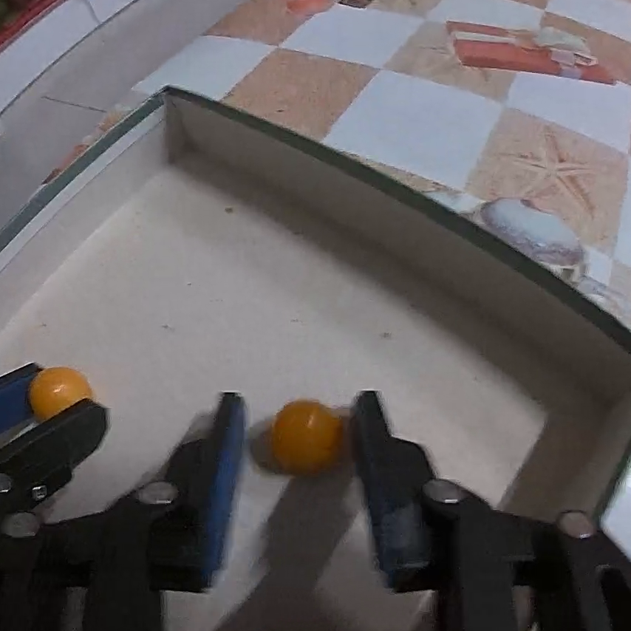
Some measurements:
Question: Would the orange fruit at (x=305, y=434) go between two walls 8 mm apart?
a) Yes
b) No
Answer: b)

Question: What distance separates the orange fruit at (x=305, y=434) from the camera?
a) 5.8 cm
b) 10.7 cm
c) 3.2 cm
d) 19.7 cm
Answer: b)

